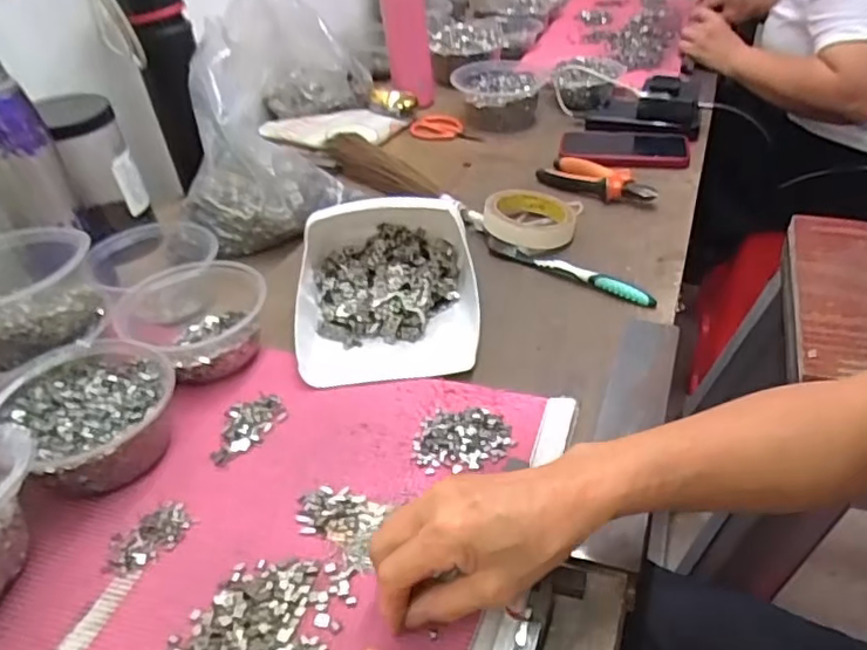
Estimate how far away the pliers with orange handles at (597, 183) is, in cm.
80.5
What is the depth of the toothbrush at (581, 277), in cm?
66.5
